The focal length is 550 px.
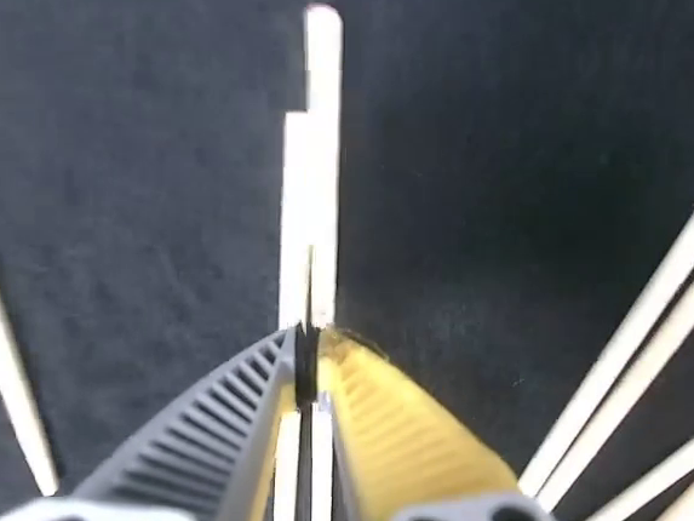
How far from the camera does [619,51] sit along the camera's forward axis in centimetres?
11.0

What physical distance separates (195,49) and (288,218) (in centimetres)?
4.0

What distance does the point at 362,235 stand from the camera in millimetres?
127

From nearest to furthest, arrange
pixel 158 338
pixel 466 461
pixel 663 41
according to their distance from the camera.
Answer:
pixel 466 461
pixel 663 41
pixel 158 338

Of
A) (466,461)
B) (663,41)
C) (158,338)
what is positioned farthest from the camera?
(158,338)

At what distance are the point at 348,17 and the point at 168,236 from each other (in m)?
0.062

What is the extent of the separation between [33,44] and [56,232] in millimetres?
41

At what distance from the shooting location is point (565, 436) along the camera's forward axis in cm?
15.1

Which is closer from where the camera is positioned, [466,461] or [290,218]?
[466,461]

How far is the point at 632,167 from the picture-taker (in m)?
0.121

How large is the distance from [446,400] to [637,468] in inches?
2.34

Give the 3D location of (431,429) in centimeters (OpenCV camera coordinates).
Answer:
(1.4, 2.9, 9.4)

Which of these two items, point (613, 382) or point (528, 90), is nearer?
point (528, 90)

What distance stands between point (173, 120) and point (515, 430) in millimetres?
117

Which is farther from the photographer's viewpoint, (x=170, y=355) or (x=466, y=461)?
(x=170, y=355)

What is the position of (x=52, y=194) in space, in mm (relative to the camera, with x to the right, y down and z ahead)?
(-66, -15, 122)

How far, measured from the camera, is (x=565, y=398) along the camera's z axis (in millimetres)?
147

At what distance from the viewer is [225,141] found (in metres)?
0.117

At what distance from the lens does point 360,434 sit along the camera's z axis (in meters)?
0.096

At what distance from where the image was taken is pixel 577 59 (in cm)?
11.1

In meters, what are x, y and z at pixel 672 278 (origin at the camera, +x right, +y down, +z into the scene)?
(0.076, 0.004, 0.131)

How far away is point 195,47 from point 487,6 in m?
0.057

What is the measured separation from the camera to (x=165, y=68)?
110mm
